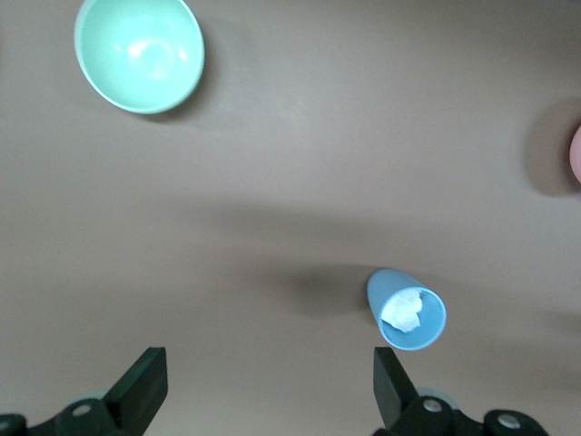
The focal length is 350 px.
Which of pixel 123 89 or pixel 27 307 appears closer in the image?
pixel 123 89

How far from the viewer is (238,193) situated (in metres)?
0.468

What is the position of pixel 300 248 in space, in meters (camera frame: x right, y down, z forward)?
(0.009, 0.037, 0.488)

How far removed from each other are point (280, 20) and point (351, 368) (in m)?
0.490

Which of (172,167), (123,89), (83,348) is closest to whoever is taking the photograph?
(123,89)

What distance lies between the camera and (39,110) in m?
0.435

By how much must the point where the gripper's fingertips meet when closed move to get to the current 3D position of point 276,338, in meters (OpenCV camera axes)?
(-0.014, 0.107, 0.348)

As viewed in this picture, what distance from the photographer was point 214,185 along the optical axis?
1.523ft

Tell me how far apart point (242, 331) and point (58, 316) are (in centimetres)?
25.7

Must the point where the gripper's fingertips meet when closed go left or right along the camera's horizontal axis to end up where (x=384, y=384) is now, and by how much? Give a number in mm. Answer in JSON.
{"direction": "right", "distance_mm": 45}

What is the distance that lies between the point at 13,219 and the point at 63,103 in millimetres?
168

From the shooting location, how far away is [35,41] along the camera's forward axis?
42.0cm

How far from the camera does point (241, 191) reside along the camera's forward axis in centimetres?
46.8

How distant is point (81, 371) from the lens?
50.6 cm

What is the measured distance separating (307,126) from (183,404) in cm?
44.3

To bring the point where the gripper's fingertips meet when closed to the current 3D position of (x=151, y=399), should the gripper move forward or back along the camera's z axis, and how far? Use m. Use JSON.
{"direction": "back", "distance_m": 0.030}

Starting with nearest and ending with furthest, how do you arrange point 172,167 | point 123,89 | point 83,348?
point 123,89 → point 172,167 → point 83,348

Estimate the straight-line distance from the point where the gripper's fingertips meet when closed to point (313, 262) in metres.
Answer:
0.331

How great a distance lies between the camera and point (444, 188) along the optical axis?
1.584ft

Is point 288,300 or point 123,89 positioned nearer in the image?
point 123,89

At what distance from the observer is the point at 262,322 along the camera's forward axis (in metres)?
0.507

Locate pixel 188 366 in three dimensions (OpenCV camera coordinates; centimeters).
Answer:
(-15.4, 21.2, 51.3)

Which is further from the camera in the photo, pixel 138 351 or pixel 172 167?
pixel 138 351

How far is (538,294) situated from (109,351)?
63.8cm

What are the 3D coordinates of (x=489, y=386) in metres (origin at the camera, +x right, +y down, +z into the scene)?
(0.310, 0.259, 0.550)

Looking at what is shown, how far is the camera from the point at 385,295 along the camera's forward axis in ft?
1.378

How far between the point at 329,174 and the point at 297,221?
0.248ft
